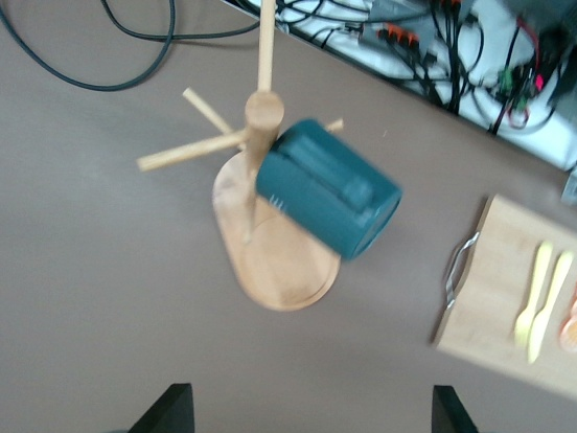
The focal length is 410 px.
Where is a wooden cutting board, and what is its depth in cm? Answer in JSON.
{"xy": [475, 332], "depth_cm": 60.0}
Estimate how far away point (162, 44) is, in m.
0.50
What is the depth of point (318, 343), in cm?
56.3
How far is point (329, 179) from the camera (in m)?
0.29
